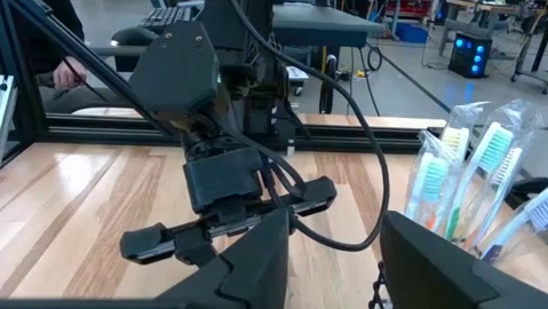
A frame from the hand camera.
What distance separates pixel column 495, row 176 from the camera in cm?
23.7
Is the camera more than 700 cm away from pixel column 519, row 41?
No
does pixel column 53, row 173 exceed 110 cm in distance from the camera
No
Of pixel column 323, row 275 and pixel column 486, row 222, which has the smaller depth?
pixel column 486, row 222
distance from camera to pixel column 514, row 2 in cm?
429.1
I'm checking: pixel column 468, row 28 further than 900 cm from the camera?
No
